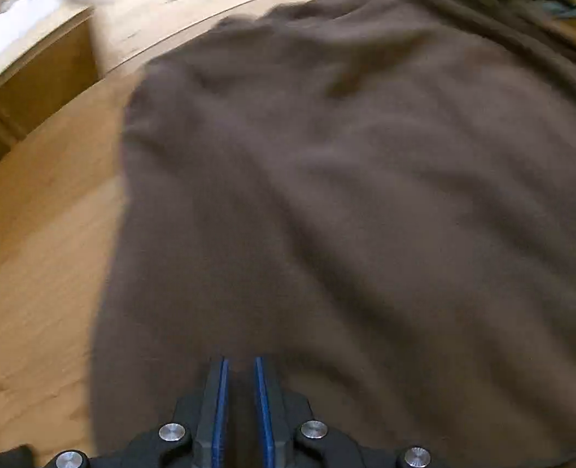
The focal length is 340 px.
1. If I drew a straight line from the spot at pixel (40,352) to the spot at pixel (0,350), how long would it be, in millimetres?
Around 45 millimetres, point to point.
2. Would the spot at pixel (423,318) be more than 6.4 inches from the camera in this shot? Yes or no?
No.
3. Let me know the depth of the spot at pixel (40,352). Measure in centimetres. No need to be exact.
The depth is 14 centimetres.
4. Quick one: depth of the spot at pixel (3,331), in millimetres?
I'd say 152 millimetres.
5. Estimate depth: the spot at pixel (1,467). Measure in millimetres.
Maybe 99 millimetres.
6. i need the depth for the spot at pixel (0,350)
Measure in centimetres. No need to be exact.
Roughly 14 centimetres.
